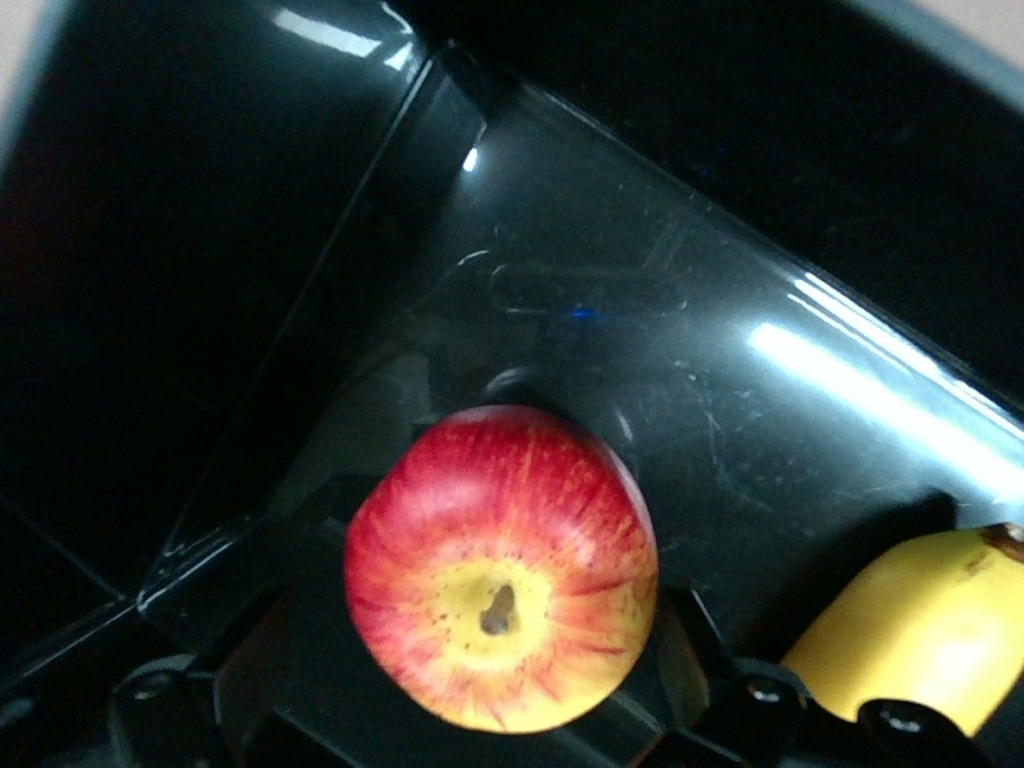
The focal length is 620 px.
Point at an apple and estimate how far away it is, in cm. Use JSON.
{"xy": [503, 552], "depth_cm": 12.2}
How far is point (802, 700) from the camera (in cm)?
10.5
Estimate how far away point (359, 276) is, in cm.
18.9
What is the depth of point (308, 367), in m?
0.20
